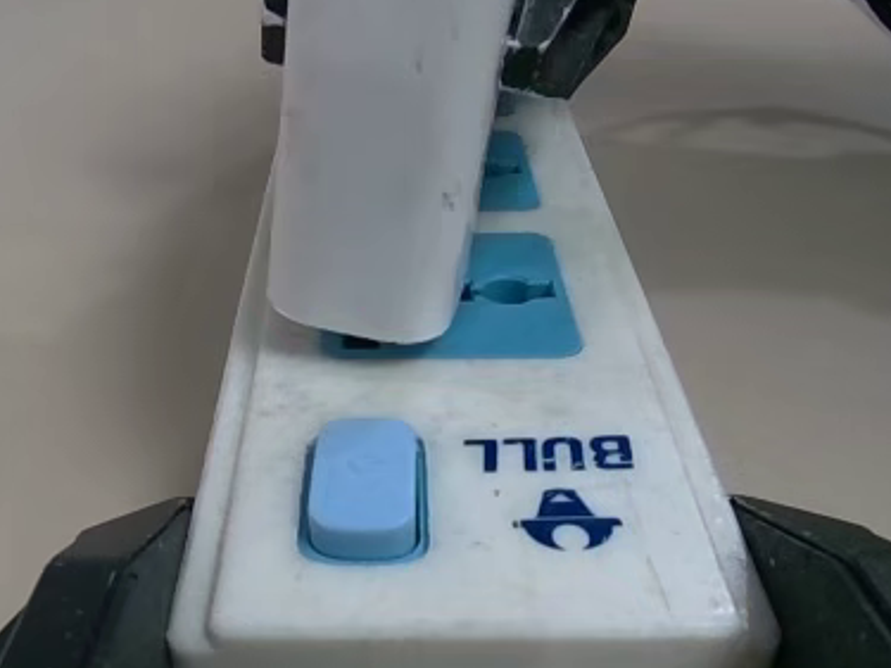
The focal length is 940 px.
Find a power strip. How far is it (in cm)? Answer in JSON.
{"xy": [469, 566], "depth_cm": 9.0}
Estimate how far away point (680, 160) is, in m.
0.246
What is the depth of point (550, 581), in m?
0.089
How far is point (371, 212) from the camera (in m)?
0.101
